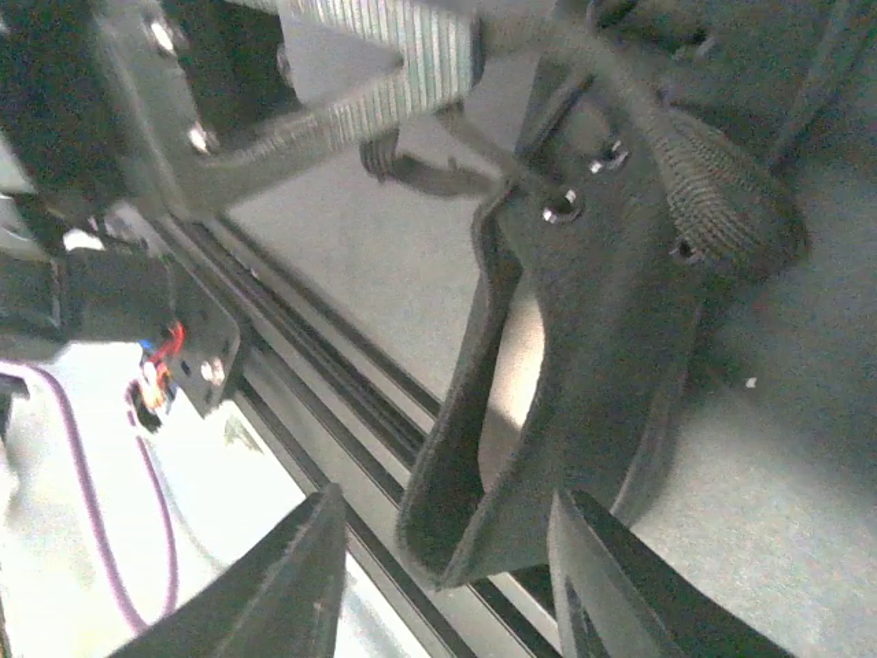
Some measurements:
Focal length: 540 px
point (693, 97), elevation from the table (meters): 0.050
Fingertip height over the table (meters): 0.104
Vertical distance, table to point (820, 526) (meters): 0.000
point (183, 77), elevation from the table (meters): 0.130
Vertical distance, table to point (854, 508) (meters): 0.000
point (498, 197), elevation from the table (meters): 0.071
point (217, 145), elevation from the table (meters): 0.119
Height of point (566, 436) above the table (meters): 0.055
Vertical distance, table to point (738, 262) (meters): 0.060
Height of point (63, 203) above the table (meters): 0.144
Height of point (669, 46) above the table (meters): 0.052
